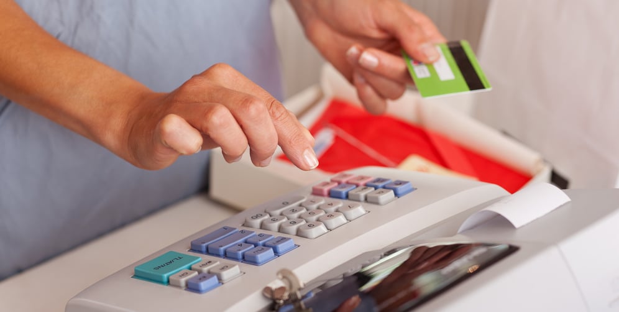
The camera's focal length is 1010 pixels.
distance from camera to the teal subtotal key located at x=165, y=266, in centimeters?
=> Close to 56.5 cm.
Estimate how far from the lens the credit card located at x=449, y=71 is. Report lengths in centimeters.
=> 74.7 cm.
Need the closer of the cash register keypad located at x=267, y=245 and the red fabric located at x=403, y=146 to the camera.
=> Pretty sure it's the cash register keypad.
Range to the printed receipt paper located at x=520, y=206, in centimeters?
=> Maybe 54.6 cm.
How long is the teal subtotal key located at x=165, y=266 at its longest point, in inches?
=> I'd say 1.5 in.
